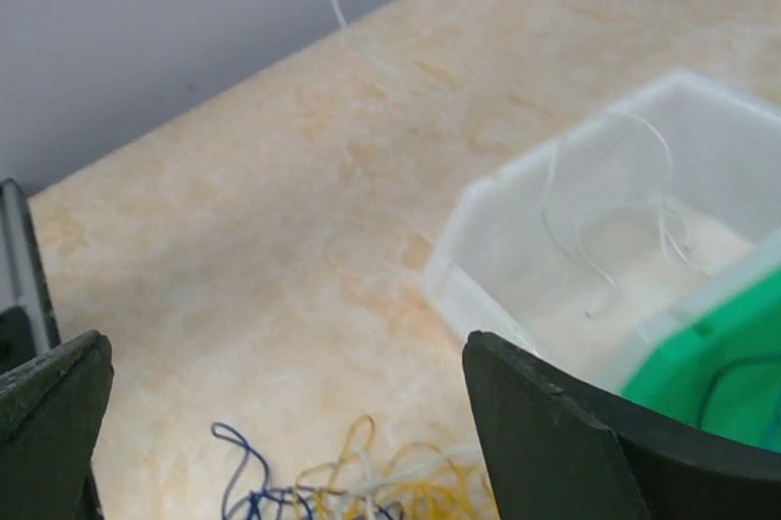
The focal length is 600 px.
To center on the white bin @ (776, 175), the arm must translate right.
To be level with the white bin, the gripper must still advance 13.6 centimeters.
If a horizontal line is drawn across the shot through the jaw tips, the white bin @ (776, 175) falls above it.
